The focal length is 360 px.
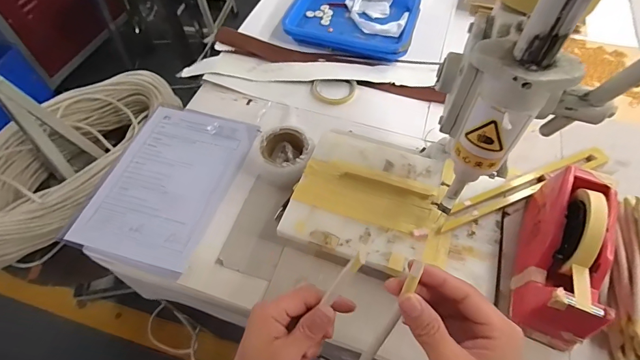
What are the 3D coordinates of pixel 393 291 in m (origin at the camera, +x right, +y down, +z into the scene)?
(0.058, 0.089, 0.290)

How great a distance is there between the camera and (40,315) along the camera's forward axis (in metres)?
1.190

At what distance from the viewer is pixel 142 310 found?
1178mm

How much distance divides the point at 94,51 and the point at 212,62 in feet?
4.090

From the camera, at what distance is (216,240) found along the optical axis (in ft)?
1.855

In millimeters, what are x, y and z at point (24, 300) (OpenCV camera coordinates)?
(-956, 389, 1176)

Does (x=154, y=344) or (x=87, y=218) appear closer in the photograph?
(x=87, y=218)

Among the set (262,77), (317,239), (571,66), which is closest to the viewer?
(571,66)

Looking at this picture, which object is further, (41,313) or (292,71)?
(41,313)

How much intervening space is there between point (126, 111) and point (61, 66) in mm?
868

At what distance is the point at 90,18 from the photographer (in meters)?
1.611

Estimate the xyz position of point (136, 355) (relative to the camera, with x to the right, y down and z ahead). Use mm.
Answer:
(-649, 619, 1285)

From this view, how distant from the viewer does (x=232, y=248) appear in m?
0.558

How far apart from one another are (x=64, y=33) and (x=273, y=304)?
5.715 feet

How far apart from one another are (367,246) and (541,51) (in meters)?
0.306

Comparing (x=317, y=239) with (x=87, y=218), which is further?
(x=87, y=218)

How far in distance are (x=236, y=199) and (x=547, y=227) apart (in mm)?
447

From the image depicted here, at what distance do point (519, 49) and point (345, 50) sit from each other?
21.55 inches

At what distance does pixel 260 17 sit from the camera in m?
0.836

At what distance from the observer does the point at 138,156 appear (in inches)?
25.47

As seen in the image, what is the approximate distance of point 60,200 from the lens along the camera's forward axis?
826 mm

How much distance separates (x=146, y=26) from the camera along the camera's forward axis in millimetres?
1834

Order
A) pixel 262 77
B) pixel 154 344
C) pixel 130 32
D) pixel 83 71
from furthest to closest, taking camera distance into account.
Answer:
1. pixel 130 32
2. pixel 83 71
3. pixel 154 344
4. pixel 262 77
